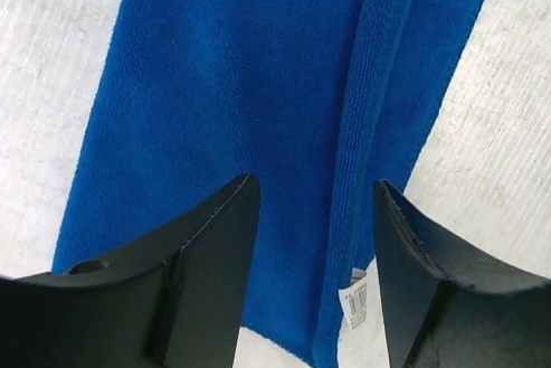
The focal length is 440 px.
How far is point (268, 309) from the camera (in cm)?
21.1
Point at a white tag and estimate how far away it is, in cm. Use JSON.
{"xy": [351, 298], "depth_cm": 20.1}
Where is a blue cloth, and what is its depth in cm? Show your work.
Position in the image: (302, 1)
Edges: (123, 0), (433, 122)
Span in the image = √((433 − 123)² + (122 − 0)²) = 333 px
True span ≈ 14.1 cm
Depth = focal length × true span ÷ span in the image = 440 × 14.1 ÷ 333 = 18.6 cm
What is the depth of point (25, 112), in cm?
18.3
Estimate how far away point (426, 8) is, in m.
0.189
